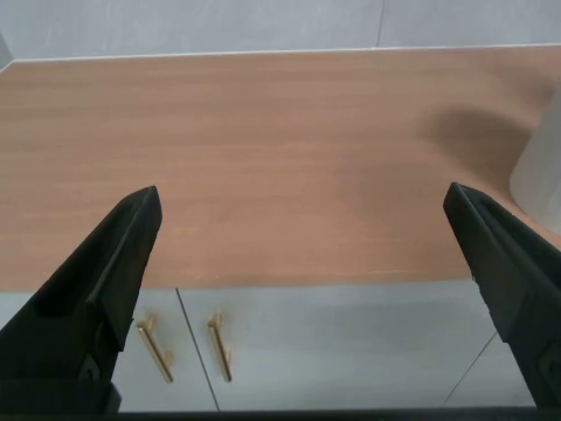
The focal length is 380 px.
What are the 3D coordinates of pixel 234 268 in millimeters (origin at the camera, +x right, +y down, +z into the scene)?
(-47, 59, 388)

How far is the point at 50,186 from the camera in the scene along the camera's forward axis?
0.493 meters

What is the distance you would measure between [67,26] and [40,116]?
0.892 ft

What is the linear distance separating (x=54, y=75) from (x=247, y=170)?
530mm

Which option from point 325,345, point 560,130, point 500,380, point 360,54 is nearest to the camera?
point 560,130

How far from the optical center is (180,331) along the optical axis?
1.532 ft

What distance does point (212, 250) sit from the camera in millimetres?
407

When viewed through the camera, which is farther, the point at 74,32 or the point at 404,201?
the point at 74,32

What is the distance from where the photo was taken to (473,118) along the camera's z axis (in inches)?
24.65

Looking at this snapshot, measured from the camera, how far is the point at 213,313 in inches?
17.27

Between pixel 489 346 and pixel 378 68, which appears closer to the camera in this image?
pixel 489 346

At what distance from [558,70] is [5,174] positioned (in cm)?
100.7

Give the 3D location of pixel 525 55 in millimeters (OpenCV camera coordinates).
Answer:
(541, -342, 839)

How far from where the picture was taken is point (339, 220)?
1.450 feet

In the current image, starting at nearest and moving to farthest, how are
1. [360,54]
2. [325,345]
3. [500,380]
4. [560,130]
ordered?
[560,130]
[325,345]
[500,380]
[360,54]

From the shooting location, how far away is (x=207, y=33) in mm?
805

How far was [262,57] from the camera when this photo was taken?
0.826 meters

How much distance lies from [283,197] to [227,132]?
0.578 feet

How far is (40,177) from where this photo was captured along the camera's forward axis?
50.9 centimetres

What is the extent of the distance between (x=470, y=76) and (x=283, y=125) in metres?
0.422

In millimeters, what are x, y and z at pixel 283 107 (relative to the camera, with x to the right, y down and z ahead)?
(5, -177, 653)

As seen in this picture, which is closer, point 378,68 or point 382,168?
point 382,168
